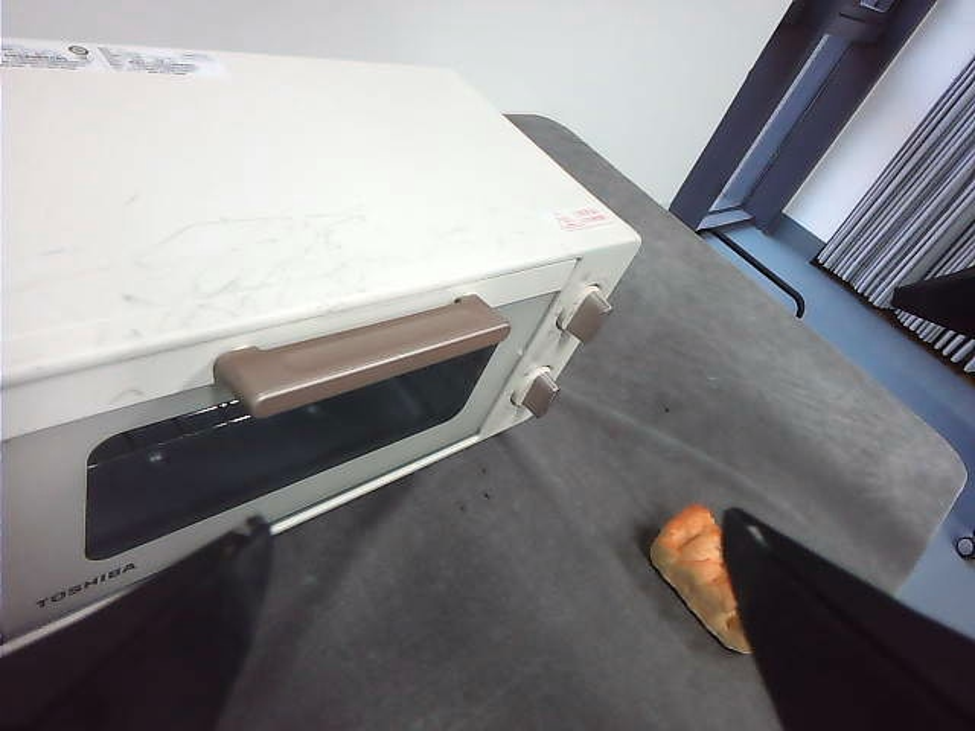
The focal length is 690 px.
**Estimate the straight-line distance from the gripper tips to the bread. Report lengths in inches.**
16.3 inches

